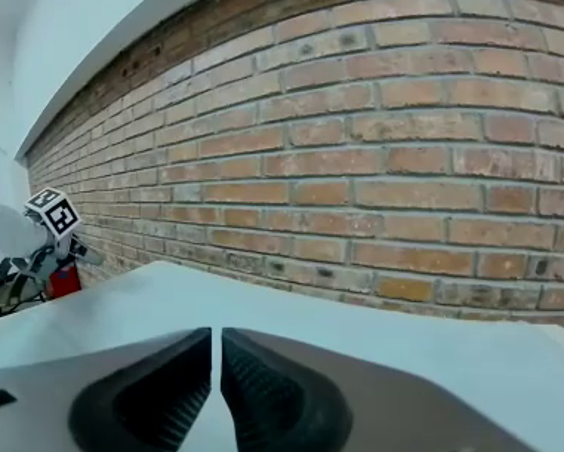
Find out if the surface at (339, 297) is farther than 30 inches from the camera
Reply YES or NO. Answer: NO
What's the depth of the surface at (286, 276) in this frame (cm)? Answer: 52.3 centimeters
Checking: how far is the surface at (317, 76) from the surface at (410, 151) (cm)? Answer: 22.3 centimeters
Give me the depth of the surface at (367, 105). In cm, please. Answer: 38.7 centimeters
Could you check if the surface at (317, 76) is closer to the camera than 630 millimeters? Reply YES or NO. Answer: YES
